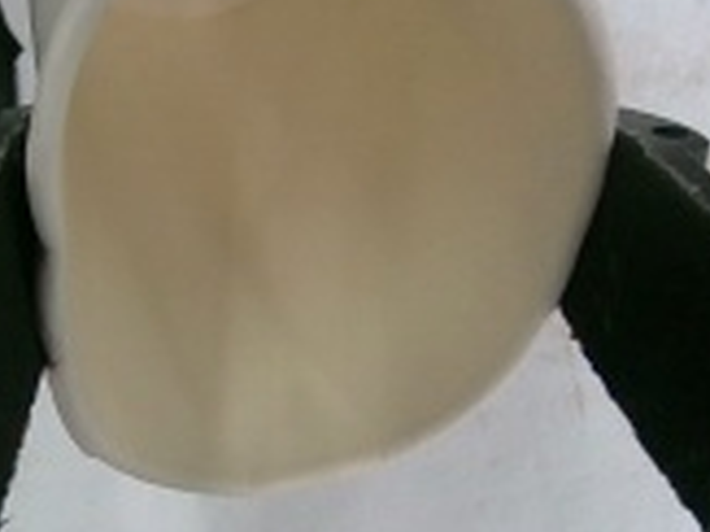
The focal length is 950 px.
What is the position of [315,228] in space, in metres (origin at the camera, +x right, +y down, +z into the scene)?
(-0.006, -0.005, 0.133)

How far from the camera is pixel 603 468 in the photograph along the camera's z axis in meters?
0.226

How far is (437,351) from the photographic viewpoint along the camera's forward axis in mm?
119

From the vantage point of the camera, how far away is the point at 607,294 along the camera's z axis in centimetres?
10.3

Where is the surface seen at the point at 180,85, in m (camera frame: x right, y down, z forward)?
(-0.030, -0.030, 0.157)

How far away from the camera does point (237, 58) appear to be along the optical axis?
160mm

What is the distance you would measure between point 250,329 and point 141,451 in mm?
26

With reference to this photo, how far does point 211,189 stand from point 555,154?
2.14 inches

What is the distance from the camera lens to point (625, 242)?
0.098 meters

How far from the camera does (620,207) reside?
9.9cm

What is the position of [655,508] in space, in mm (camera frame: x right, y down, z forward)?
(67, 55, 228)

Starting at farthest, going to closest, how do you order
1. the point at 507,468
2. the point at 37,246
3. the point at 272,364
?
the point at 507,468 > the point at 272,364 > the point at 37,246

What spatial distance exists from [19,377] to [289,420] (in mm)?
38

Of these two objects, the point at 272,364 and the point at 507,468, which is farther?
the point at 507,468

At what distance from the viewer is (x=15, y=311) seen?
0.282ft

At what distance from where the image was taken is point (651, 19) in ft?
0.755

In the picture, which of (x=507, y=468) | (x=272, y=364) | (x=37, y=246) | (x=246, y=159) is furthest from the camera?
(x=507, y=468)

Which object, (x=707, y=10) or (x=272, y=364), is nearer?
(x=272, y=364)

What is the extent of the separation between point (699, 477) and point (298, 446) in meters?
0.044

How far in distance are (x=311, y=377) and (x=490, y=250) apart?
1.06 inches

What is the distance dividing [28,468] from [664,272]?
155 mm

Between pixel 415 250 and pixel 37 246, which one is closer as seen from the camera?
pixel 37 246

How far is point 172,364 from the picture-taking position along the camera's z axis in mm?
109
